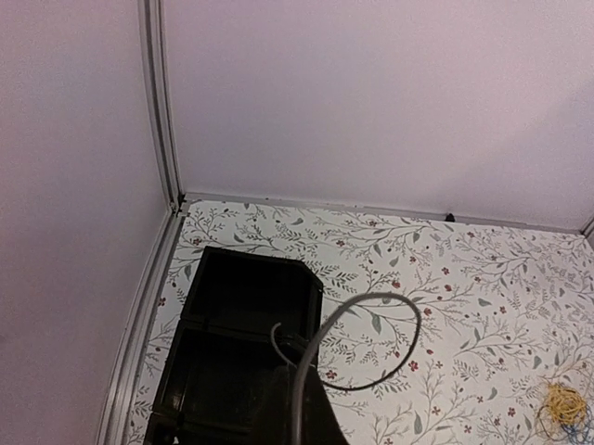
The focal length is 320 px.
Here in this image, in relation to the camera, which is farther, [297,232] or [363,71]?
[297,232]

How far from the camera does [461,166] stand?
0.60 m

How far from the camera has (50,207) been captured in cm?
26.5

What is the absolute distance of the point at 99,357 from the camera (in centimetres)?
36.3

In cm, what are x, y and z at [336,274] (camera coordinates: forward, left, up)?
(52.9, -7.2, -9.6)

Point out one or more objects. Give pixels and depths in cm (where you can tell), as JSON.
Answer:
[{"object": "single pale cream cable", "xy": [561, 404]}, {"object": "table", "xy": [371, 264], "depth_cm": 55.1}]

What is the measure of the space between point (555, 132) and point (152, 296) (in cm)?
86.8

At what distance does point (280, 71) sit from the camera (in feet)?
1.56

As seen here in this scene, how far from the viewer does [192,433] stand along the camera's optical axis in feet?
0.87

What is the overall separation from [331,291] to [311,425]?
45.3cm

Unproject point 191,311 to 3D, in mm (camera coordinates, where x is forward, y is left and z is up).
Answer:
(375, 130, -118)

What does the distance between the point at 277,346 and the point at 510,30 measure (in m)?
0.62

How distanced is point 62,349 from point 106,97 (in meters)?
0.32

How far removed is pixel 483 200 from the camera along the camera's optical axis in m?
0.66

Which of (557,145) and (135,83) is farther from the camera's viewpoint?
(557,145)

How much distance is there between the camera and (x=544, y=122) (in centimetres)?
50.2

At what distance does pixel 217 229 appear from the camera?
0.57m

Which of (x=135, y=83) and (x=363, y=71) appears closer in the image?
(x=135, y=83)
